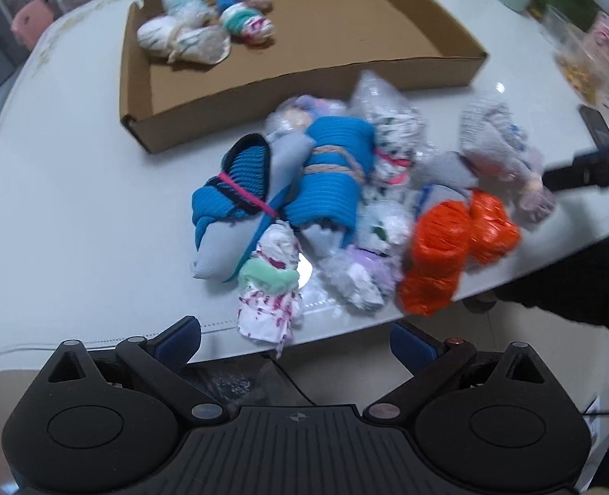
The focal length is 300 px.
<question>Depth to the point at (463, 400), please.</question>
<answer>2.4 inches</answer>
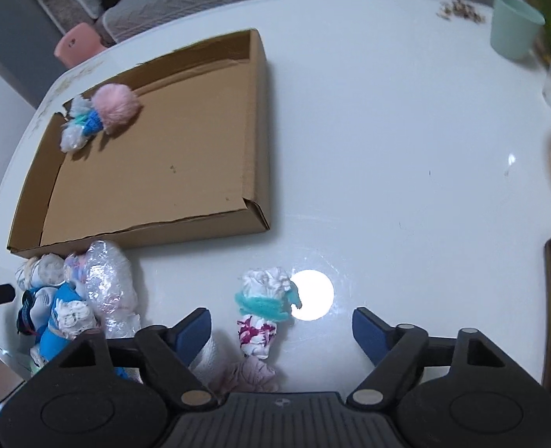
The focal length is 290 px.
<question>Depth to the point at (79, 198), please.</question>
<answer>10.8 inches</answer>
